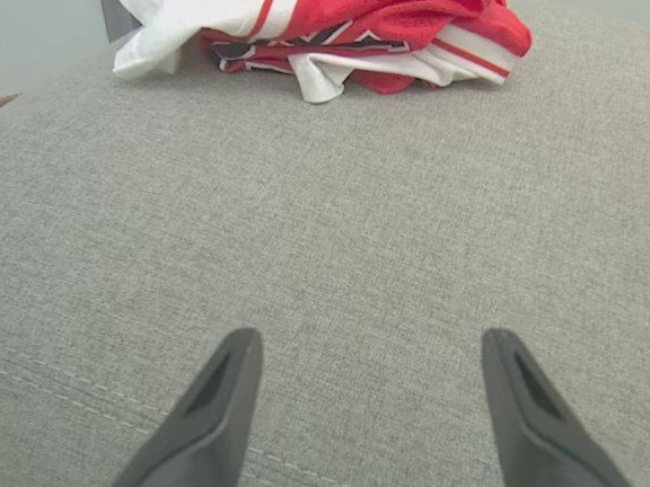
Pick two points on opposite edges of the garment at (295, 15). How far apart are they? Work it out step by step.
Real size ≈ 20.7 cm
Edge pixels: (134, 15), (514, 15)
Apparent size = 514 − 134 = 380 px
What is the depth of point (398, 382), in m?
0.190
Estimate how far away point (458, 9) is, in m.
0.259
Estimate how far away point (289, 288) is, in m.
0.207
